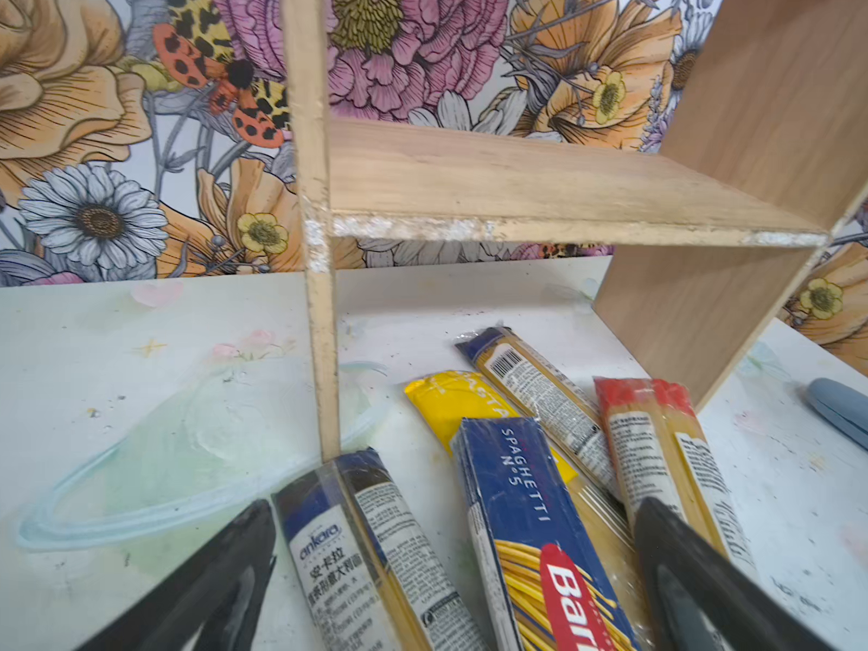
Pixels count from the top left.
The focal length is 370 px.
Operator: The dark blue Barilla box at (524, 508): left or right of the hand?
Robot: right
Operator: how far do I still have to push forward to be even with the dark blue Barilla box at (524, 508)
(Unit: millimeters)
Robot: 95 mm
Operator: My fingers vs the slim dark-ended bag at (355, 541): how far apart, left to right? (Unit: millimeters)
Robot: 64 mm to the left
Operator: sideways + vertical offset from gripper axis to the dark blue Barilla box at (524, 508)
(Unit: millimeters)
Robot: 45 mm to the right and 121 mm down
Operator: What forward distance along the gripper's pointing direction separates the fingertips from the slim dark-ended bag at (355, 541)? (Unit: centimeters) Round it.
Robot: 9 cm
